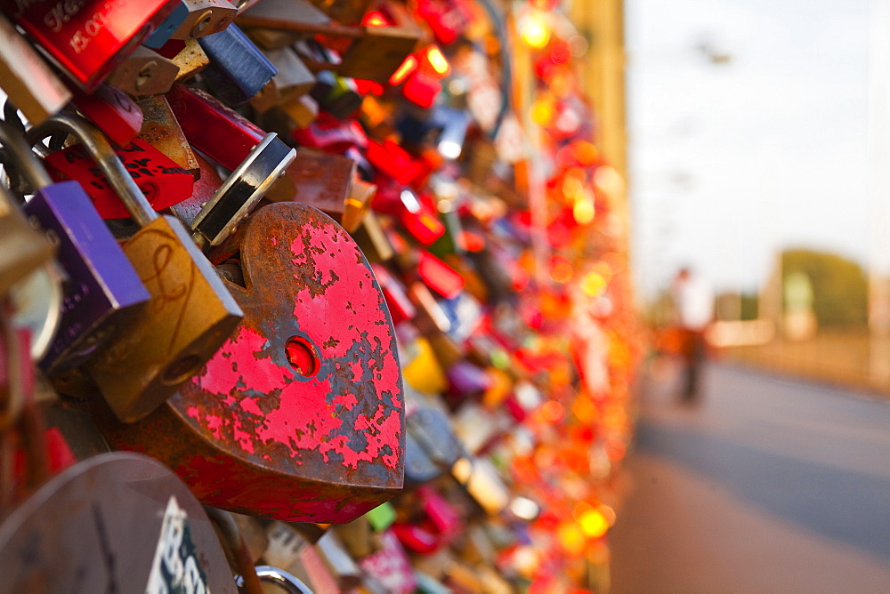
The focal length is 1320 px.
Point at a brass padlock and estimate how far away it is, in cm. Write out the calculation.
Pixel: (170, 290)
Opposite edges: (82, 119), (175, 389)
Apparent span = √((175 − 82)² + (389 − 119)²) = 286 px
True span ≈ 6.5 cm
Distance from the camera = focal length × true span / apparent span = 1320 × 6.5 / 286 = 30.0 cm
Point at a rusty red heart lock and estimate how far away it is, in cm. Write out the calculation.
Pixel: (289, 383)
Opposite edges: (257, 514), (332, 220)
Apparent span = √((332 − 257)² + (514 − 220)²) = 303 px
True span ≈ 7.8 cm
Distance from the camera = focal length × true span / apparent span = 1320 × 7.8 / 303 = 34.0 cm
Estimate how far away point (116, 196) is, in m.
0.34
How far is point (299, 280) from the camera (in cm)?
35.3
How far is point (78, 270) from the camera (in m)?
0.28
